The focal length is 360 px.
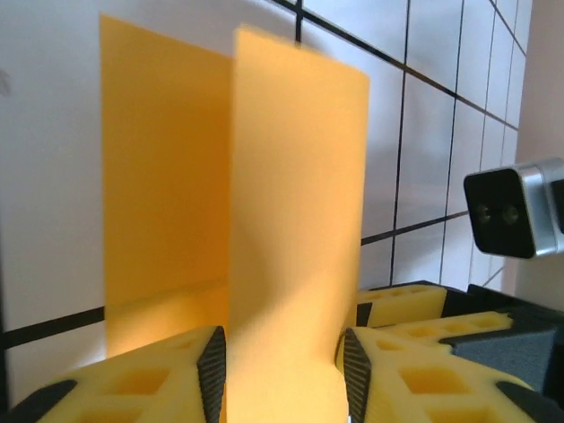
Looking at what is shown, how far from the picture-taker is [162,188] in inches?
4.03

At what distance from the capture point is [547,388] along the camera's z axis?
0.125 metres

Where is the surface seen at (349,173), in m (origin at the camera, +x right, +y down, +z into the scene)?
(0.024, -0.014, 0.129)

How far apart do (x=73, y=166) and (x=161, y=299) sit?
4.5 centimetres

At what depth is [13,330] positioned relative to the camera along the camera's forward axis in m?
0.078

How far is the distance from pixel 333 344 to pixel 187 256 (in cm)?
6.4

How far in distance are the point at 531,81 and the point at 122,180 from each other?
0.642 meters

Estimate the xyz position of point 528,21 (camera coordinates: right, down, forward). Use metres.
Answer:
(0.336, -0.258, 0.482)

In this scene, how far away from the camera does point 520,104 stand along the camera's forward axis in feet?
1.636

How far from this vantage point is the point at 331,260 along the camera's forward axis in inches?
5.12

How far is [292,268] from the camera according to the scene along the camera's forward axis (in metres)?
0.112

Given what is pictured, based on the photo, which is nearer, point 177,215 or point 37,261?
point 37,261

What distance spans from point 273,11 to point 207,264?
0.093 m

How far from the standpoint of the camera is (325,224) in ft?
0.406

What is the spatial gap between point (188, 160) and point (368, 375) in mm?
76

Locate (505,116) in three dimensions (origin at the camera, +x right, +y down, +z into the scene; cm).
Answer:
(27.4, -11.6, 43.3)

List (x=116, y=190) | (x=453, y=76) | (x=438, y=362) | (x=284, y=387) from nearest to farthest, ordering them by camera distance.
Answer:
(x=438, y=362) → (x=116, y=190) → (x=284, y=387) → (x=453, y=76)

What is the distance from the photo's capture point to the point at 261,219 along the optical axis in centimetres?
9.6

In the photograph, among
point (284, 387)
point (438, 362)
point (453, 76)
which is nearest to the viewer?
point (438, 362)

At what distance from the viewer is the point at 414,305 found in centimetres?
17.2

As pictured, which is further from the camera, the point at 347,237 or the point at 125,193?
the point at 347,237

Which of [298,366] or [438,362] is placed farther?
[298,366]

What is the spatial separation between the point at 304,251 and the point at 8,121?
0.084 m
